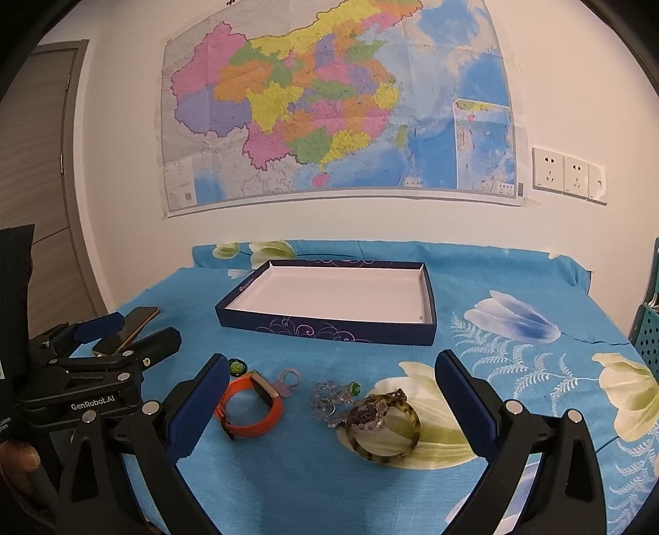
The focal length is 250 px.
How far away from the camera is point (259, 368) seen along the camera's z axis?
0.871ft

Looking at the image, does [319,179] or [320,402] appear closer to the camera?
[320,402]

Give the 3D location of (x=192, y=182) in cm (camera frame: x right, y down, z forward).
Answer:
(-37.6, -27.8, 57.1)

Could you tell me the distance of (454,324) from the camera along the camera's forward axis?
0.998 ft

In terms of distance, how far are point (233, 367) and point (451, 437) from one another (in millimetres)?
231

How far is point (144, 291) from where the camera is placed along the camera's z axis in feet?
1.543

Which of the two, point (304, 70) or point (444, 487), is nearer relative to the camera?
point (444, 487)

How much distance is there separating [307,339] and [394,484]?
205mm

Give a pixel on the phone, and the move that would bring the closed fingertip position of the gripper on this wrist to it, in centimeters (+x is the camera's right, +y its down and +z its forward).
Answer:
[137, 319], offset (-34.8, 2.6, 22.5)

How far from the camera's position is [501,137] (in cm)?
34.8

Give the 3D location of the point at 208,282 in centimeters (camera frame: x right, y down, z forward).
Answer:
(-26.1, -0.5, 49.6)

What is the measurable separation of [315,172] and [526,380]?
1.656 feet

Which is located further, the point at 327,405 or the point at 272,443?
the point at 327,405

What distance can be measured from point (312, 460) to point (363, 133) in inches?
20.15

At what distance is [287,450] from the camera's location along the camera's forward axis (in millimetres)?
172

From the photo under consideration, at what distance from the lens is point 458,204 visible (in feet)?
1.433

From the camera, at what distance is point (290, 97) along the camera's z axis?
42.2cm

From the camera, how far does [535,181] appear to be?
1.178 ft
